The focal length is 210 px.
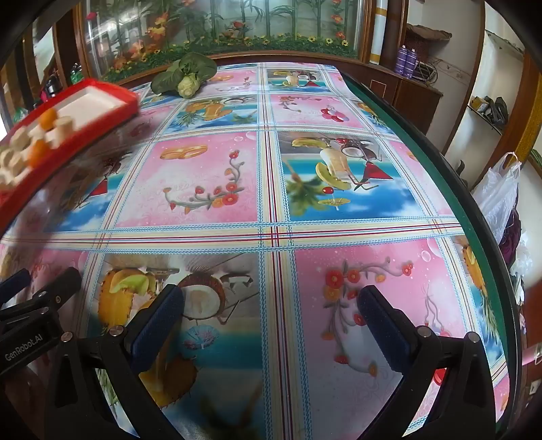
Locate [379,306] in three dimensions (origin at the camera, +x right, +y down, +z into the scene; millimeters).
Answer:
(51, 37, 82)

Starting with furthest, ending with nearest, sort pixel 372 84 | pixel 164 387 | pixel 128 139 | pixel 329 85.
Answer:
pixel 372 84 > pixel 329 85 > pixel 128 139 > pixel 164 387

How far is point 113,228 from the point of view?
136mm

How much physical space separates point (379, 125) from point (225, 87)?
28.7 centimetres

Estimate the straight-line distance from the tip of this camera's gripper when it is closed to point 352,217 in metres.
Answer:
0.074

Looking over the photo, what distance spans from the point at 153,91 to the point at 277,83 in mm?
258

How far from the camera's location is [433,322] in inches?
3.62

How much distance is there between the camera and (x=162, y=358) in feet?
0.279

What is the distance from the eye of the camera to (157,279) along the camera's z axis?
11.4cm

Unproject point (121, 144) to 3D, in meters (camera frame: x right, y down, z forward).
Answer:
(-0.205, -0.114, 0.219)

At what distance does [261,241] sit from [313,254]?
34 mm

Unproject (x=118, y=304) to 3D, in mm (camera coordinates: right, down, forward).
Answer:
(-97, 51, 101)

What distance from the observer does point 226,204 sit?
150mm

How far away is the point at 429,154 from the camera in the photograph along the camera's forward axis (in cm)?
20.4

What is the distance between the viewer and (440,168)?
0.187 metres

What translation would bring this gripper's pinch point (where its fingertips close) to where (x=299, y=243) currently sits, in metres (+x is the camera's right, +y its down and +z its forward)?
(0.018, -0.025, 0.002)

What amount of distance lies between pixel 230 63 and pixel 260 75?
31.67 inches

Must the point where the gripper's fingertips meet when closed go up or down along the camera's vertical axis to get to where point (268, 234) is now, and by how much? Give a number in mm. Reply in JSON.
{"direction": "up", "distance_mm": 31}

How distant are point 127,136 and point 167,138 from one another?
0.305 ft

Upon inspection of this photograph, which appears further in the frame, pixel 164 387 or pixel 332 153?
pixel 332 153

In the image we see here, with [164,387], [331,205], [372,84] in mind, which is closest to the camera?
[164,387]

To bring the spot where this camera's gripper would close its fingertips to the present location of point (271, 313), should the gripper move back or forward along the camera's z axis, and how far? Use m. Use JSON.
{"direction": "back", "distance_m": 0.025}

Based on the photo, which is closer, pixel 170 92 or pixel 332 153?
pixel 332 153

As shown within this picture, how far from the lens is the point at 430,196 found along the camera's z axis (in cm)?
16.0

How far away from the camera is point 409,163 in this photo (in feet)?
0.625

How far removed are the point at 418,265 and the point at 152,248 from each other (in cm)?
18.7

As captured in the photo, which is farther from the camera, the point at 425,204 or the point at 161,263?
the point at 425,204
